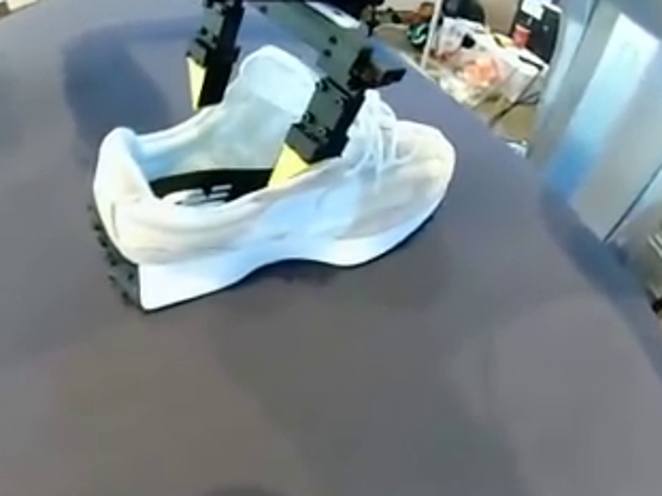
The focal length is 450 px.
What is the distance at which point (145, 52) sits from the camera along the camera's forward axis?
1.853 feet

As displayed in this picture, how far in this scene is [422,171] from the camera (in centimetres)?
35.1

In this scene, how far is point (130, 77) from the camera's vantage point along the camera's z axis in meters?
0.514

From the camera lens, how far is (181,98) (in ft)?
1.578

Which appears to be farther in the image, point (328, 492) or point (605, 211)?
point (605, 211)

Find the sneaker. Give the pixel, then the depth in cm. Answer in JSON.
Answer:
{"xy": [382, 203], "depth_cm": 33.2}

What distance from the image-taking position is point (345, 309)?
12.68 inches

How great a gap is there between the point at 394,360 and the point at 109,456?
199mm

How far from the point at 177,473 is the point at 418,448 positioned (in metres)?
0.152

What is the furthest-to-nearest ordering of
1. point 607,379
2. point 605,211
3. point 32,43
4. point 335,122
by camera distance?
point 605,211 > point 32,43 > point 607,379 > point 335,122

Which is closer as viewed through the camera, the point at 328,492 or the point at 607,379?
the point at 328,492

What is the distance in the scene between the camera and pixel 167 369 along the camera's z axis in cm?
27.2

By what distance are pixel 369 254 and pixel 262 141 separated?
116mm

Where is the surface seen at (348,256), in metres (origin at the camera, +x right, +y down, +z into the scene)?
(0.013, 0.006, 0.340)

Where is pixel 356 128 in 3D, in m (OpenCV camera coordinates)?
(0.019, -0.085, 0.311)

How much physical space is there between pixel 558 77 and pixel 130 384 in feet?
2.792

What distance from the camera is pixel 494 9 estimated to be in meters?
2.472

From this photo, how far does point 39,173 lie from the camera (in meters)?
0.385
